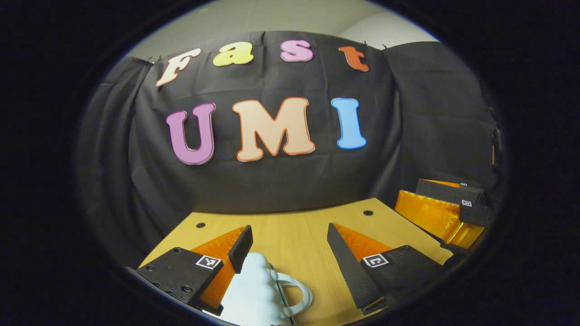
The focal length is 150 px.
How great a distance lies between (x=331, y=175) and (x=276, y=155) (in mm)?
290

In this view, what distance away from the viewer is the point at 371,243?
0.295 feet

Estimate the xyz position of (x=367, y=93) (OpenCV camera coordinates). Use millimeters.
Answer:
(431, -453, 619)

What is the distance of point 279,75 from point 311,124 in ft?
1.03

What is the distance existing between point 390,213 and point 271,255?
0.58 metres

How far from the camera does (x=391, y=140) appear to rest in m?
0.68

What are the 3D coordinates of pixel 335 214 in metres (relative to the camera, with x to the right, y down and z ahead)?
(0.221, 0.261, 0.629)

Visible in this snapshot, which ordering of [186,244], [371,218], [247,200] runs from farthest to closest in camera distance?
[247,200], [371,218], [186,244]

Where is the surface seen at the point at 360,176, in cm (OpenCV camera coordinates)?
(38.6, 6.4, 71.9)

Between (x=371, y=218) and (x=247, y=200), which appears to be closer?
(x=371, y=218)

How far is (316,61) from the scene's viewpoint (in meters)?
0.56

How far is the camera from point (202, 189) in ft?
2.09

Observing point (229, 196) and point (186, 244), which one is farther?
point (229, 196)

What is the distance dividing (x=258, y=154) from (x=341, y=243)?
0.56 m

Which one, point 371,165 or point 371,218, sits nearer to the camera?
point 371,218

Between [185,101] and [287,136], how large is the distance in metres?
0.57

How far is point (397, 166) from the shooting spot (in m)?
0.71

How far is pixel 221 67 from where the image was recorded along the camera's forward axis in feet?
1.66

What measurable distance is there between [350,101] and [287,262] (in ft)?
2.71

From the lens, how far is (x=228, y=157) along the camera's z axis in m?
0.61

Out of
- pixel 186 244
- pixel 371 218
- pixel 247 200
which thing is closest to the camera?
pixel 186 244

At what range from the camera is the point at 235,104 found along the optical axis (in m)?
0.56

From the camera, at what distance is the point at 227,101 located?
55.0cm
